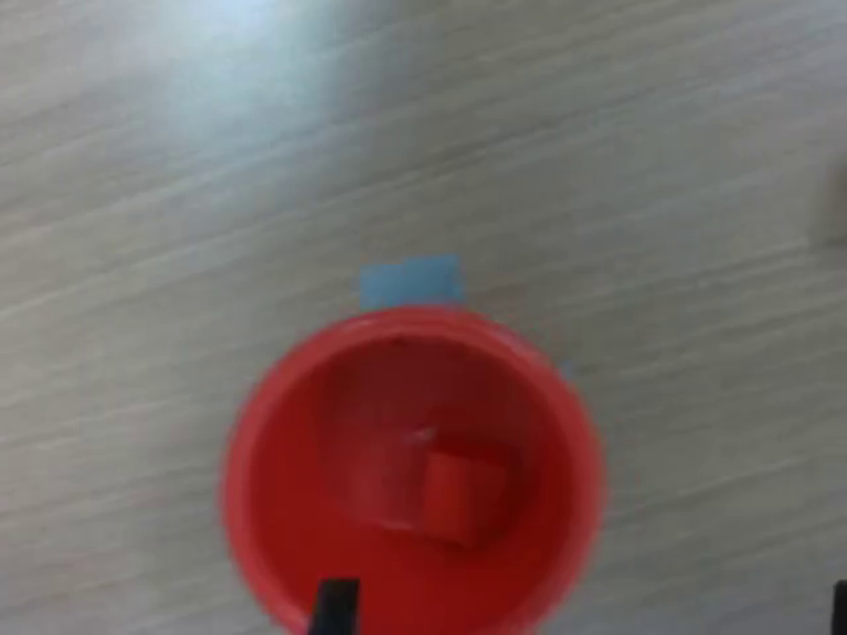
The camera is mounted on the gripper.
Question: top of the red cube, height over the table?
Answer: 3 centimeters

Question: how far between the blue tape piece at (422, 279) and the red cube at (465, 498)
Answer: 7 centimeters

